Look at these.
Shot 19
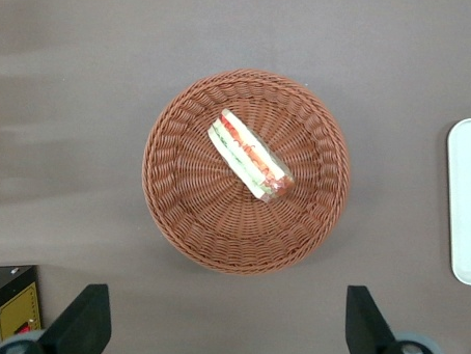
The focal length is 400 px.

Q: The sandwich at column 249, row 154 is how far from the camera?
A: Around 51.9 centimetres.
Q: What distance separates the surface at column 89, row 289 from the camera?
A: About 14.6 centimetres from the camera.
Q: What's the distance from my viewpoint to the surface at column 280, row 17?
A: 58.6 centimetres, roughly.
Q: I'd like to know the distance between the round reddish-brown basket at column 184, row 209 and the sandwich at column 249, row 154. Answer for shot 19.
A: ~16.0 centimetres
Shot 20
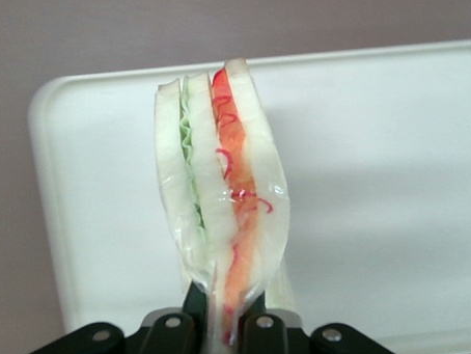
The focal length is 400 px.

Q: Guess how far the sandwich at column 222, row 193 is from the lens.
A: Looks like 14.1 centimetres.
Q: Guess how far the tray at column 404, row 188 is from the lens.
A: I'd estimate 32.4 centimetres.
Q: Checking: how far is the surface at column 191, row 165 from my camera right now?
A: The camera is 14.9 centimetres from the surface at column 191, row 165.
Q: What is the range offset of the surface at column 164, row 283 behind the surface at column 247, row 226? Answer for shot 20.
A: Around 20.7 centimetres deeper.
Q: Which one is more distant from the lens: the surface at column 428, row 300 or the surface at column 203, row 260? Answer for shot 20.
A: The surface at column 428, row 300.
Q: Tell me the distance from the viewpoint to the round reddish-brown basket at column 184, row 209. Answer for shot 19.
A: Looks like 62.2 centimetres.
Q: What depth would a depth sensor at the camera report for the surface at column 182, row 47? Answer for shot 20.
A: I'd estimate 31.2 centimetres.
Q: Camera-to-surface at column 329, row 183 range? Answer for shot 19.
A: Around 58.1 centimetres.
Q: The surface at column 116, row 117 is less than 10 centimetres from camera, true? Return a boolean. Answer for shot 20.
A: False
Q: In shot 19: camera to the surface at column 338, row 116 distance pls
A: About 60.3 centimetres.
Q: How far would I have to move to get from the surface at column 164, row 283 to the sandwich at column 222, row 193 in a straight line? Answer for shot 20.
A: 22.4 centimetres
